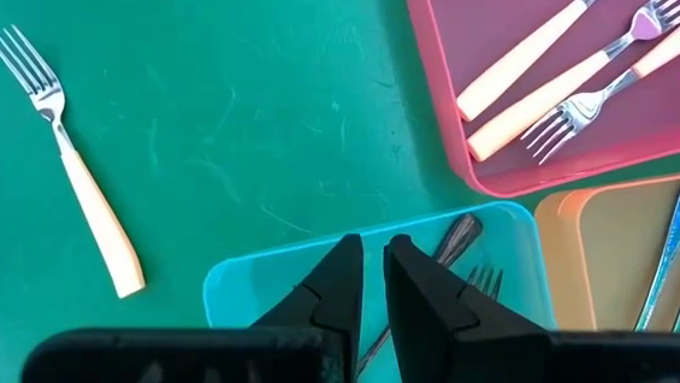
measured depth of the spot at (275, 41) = 11 in.
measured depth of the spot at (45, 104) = 11 in.
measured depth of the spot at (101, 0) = 11 in.
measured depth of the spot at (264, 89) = 11 in.
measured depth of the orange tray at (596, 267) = 11 in.
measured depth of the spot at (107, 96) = 11 in.
